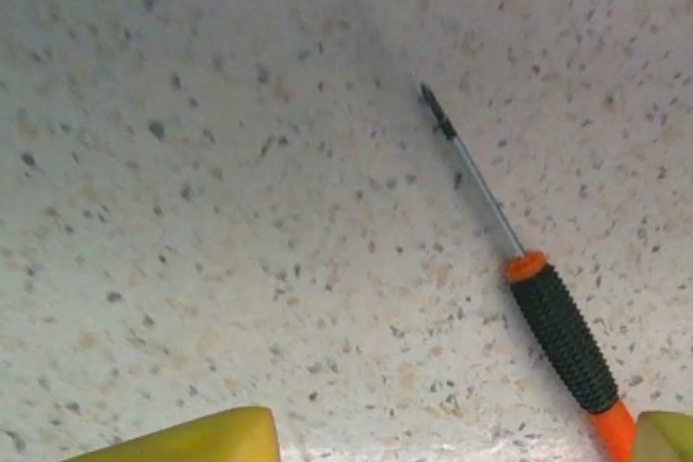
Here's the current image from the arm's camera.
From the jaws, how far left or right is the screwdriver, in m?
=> Right: 0.023 m
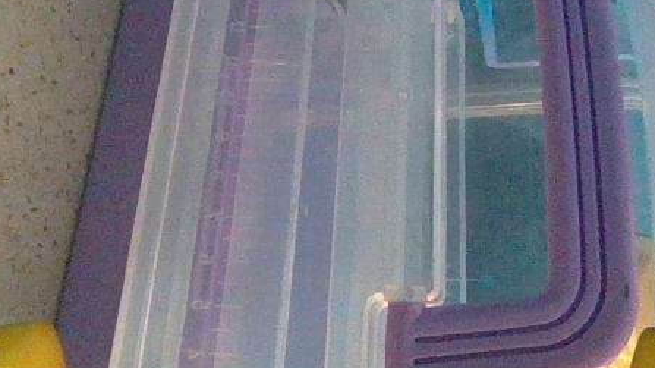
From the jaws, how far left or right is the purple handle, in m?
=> Right: 0.046 m
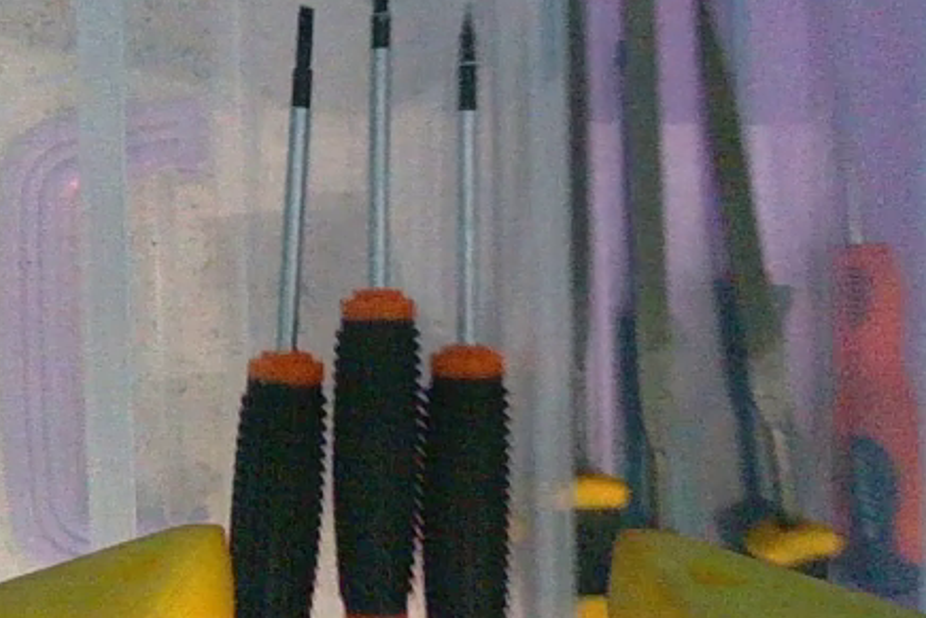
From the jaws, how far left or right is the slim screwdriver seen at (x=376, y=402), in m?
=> Left: 0.006 m
